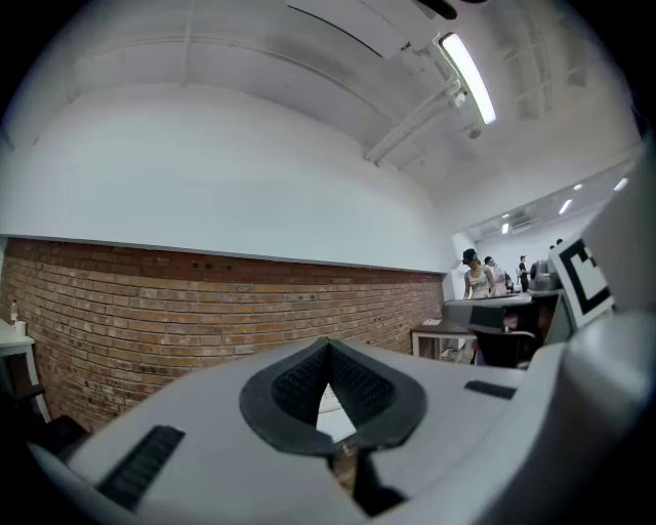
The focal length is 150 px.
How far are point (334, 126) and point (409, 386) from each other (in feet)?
7.381

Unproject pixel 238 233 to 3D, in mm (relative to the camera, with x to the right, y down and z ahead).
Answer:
(-477, -156, 753)

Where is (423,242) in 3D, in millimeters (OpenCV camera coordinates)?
(1350, -281, 1967)

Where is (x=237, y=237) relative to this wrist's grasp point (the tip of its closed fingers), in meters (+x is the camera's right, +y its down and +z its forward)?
(-0.486, -0.186, 0.636)

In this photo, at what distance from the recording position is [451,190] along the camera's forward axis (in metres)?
2.485

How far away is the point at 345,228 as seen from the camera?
1187 millimetres

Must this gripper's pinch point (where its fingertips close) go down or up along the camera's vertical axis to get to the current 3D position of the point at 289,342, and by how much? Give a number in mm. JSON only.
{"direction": "down", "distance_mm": 451}

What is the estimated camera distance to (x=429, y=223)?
7.711 ft

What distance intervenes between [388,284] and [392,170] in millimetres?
1727

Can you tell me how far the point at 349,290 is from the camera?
124.1cm

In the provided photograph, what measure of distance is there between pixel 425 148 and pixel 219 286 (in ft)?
10.046

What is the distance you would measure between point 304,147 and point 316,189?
472 mm

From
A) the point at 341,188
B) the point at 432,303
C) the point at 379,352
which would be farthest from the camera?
the point at 432,303

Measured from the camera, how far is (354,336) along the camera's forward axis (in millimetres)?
1157

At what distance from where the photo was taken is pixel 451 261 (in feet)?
8.219

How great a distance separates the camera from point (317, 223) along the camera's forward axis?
3.436ft

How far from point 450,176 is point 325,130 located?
269.6 cm

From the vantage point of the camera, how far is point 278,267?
978 millimetres

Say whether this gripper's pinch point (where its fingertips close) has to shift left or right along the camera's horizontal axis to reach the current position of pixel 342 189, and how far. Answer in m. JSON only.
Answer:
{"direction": "right", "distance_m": 0.125}

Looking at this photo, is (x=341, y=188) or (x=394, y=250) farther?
(x=394, y=250)

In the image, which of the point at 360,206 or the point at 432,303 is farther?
the point at 432,303

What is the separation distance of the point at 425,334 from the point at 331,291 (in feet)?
3.873

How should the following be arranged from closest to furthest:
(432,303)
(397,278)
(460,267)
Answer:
(397,278)
(432,303)
(460,267)

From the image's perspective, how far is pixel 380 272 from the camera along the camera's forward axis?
1.508m

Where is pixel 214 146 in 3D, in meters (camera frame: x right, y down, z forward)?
(-0.752, -0.776, 0.747)

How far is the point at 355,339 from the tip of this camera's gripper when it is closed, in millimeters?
1207

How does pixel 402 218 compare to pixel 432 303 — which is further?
pixel 432 303
